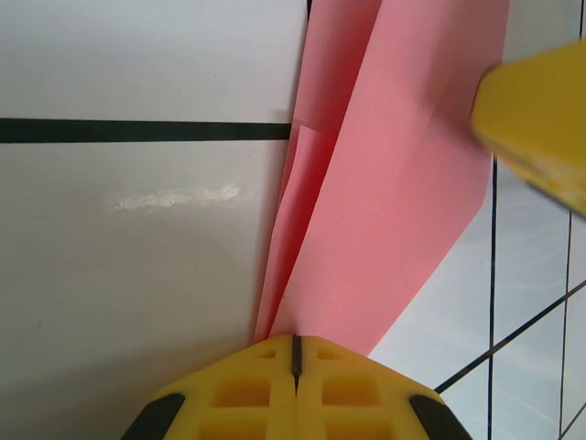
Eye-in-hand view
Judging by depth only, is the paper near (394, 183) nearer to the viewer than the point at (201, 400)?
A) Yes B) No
B)
